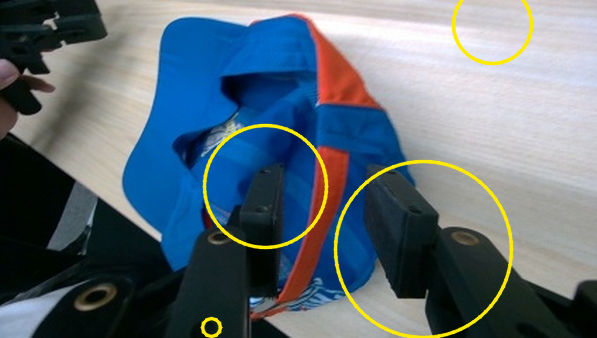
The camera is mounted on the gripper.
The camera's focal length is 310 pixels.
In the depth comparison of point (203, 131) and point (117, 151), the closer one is point (203, 131).
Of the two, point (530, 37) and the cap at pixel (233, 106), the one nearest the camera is point (530, 37).
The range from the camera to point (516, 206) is 0.152 metres.
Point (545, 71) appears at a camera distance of 0.154 metres.
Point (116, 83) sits 0.334 metres from the camera.
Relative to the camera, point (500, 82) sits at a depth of 0.163 metres.
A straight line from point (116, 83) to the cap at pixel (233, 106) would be 0.183 metres long.
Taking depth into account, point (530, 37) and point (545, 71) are 0.021 metres apart.
